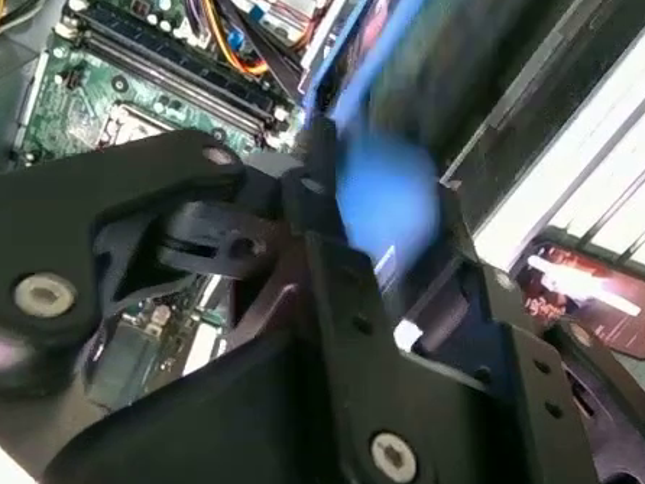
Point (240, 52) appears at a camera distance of 350 mm.
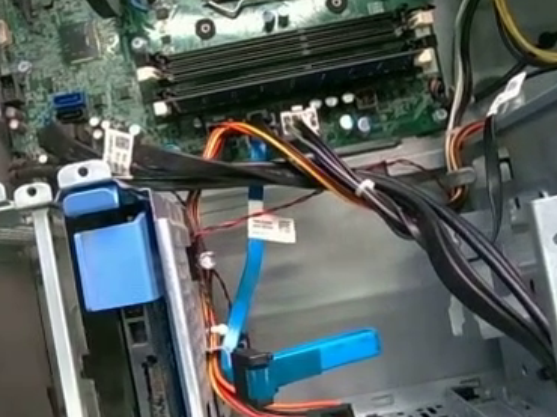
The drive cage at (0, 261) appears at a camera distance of 294 mm.
